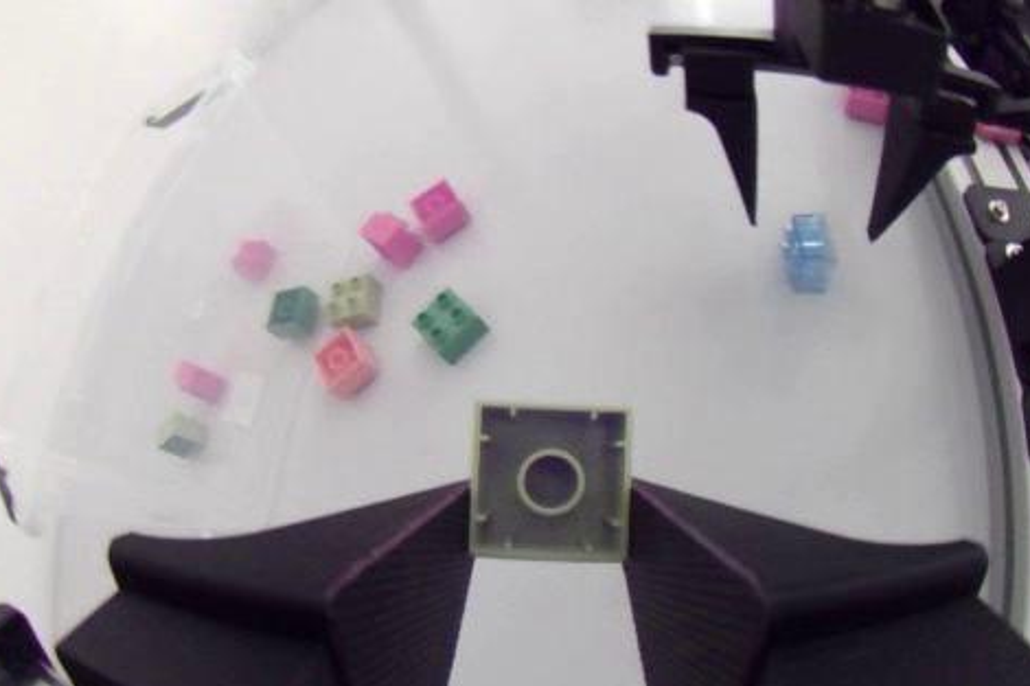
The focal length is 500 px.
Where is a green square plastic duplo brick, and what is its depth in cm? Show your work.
Pixel: (448, 325)
Opposite edges: (428, 305), (470, 347)
Apparent span = sqrt((470 - 428)^2 + (347 - 305)^2) = 59 px
Actual span ≈ 3.5 cm
Distance = focal length * actual span / apparent span = 500 * 3.5 / 59 = 29.7 cm
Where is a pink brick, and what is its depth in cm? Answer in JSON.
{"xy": [345, 362], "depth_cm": 28.9}
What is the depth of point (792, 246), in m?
0.233
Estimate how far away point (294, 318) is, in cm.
32.0
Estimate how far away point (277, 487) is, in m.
0.293
